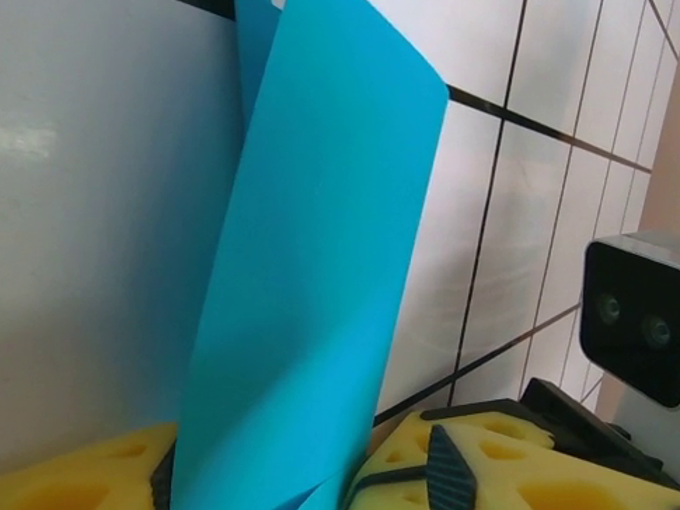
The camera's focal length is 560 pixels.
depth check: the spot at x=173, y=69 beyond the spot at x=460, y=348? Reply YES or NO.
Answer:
NO.
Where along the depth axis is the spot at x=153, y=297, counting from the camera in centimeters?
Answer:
Around 9.2 centimeters.
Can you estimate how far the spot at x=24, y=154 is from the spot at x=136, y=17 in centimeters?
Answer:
Around 2.6 centimeters.
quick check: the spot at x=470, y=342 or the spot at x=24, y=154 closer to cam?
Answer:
The spot at x=24, y=154.
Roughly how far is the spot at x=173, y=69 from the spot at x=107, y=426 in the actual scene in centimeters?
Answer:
Around 6.0 centimeters.
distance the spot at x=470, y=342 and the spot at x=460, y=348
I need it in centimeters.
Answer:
Around 0.9 centimeters.
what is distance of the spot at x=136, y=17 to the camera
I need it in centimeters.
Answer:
Around 7.8 centimeters.
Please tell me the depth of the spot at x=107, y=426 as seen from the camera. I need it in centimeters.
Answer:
Around 9.0 centimeters.
